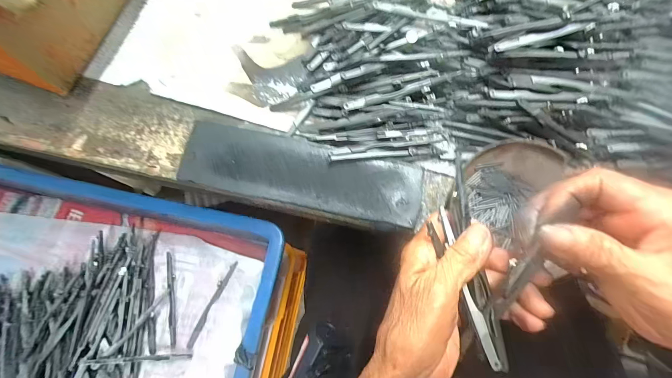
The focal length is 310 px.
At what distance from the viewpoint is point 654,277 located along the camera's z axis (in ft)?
0.494

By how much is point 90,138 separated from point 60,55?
7.7 centimetres

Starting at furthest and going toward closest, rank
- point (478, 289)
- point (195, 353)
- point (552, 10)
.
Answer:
1. point (195, 353)
2. point (552, 10)
3. point (478, 289)

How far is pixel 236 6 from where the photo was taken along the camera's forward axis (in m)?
0.339

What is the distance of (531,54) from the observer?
0.270 m

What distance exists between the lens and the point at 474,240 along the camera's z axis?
0.642 feet

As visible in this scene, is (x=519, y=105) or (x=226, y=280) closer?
(x=519, y=105)

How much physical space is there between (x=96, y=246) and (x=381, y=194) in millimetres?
328

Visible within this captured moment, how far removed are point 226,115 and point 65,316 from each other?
27.2cm

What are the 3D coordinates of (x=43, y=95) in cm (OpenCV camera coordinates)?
(-28.2, -9.0, 30.0)

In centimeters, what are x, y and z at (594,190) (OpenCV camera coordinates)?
(14.4, 0.1, 17.3)

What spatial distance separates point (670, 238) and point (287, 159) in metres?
0.249

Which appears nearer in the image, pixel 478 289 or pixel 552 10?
pixel 478 289

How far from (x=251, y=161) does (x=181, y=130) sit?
83 mm

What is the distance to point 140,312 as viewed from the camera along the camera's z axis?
345 mm

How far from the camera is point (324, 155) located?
0.280 meters

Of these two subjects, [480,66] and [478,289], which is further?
[480,66]

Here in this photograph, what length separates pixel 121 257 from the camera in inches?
13.94

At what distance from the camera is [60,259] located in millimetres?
360

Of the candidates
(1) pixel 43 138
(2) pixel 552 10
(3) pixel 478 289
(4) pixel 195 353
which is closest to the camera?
(3) pixel 478 289

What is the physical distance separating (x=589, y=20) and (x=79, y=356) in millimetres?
569

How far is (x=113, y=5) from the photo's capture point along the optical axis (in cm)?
31.8

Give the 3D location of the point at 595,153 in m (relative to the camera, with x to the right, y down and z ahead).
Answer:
(0.231, -0.032, 0.277)
